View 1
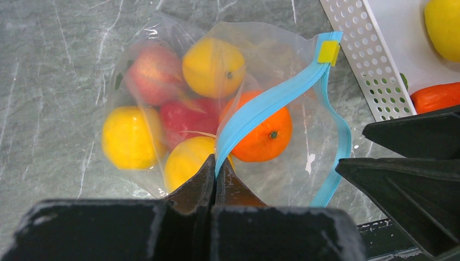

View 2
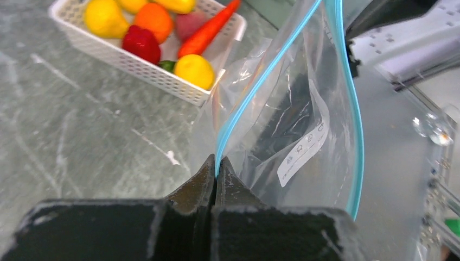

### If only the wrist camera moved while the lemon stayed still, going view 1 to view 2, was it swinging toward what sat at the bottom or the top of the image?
the bottom

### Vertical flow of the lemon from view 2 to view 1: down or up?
down

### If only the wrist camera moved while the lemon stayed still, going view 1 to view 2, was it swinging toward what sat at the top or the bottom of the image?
the bottom

